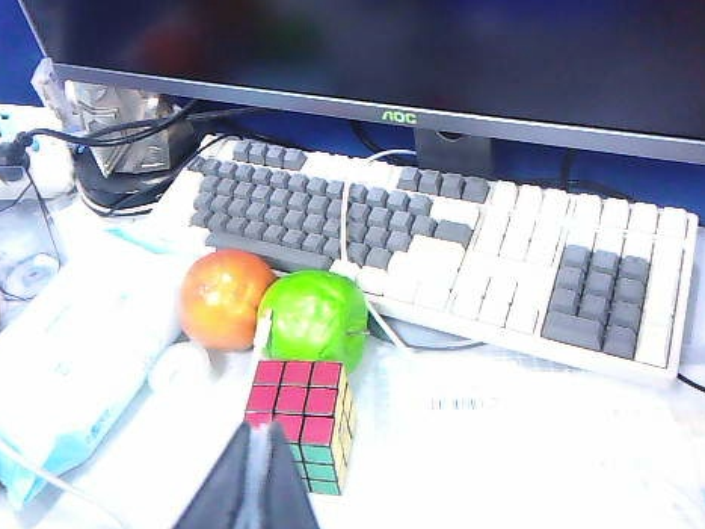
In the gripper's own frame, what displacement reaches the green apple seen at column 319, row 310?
0.001m to the right / 0.243m down / 0.281m forward

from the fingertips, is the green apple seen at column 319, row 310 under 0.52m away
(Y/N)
Y

